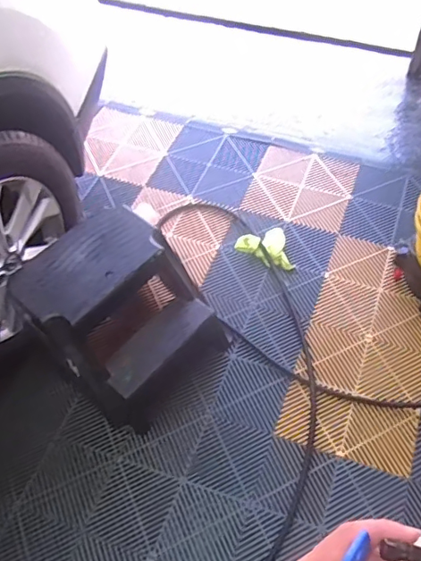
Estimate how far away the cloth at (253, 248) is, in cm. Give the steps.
Opposite edges: (234, 244), (294, 268)
Actual span ~ 23.3 cm
Span in pixels = sqrt((294 - 234)**2 + (268 - 244)**2) = 65 px
Focal length ~ 520 px
Distance from the camera = focal length * actual span / span in pixels = 520 * 23.3 / 65 = 186.4 cm
